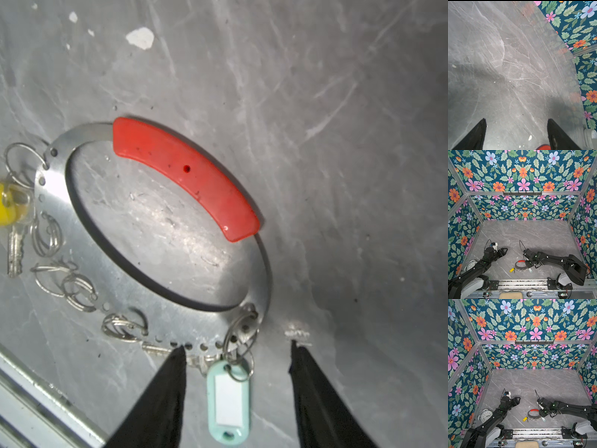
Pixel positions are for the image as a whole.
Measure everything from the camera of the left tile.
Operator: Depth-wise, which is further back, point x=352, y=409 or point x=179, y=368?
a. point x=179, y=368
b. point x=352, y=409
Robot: b
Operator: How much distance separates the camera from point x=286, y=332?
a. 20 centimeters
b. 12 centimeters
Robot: b
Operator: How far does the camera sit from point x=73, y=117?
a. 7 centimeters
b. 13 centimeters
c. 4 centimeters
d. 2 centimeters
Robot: b
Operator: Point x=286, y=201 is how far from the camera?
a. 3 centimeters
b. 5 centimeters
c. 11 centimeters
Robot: c
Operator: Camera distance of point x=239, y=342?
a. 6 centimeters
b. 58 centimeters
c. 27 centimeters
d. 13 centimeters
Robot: d
